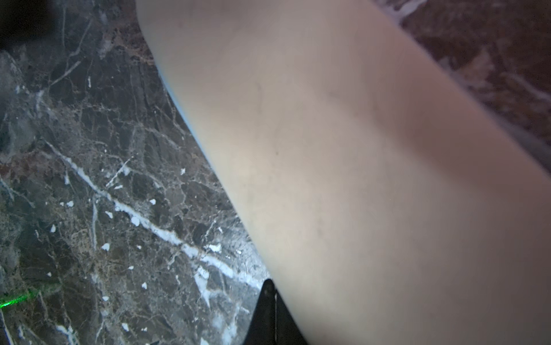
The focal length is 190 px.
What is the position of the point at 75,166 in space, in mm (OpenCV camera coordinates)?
(-167, -9, 163)

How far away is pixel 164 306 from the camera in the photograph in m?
0.127

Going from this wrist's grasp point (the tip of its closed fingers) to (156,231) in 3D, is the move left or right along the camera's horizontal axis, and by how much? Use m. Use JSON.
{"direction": "left", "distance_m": 0.080}

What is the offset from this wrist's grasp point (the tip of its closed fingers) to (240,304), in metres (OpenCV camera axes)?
(-0.019, 0.017, 0.014)

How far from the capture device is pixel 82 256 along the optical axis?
0.156 metres

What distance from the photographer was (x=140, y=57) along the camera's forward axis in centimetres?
14.3

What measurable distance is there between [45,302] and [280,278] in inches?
9.27

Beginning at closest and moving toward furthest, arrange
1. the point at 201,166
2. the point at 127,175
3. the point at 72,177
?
the point at 201,166, the point at 127,175, the point at 72,177

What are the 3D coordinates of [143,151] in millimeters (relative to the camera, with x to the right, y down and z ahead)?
(-92, -17, 138)

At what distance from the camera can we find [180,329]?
0.401 ft

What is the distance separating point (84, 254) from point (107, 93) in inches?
4.78

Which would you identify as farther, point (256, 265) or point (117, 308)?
point (117, 308)

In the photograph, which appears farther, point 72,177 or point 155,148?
point 72,177

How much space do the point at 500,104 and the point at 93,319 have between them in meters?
0.273

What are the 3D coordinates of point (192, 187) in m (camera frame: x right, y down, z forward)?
(-0.052, 0.006, 0.124)

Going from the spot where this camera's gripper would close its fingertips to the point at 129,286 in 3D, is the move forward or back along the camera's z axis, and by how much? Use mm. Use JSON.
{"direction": "forward", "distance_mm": 43}

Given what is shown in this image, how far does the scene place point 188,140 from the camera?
126mm

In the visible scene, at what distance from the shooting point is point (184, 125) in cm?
12.7

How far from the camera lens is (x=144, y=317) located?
0.132 meters

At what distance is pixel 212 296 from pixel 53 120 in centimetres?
21.0

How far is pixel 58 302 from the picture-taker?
16.3 centimetres

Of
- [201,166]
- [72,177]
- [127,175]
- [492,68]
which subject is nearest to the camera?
[492,68]

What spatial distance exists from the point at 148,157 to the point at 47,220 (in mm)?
130

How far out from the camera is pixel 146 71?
0.141m

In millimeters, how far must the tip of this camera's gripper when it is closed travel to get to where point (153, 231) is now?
92
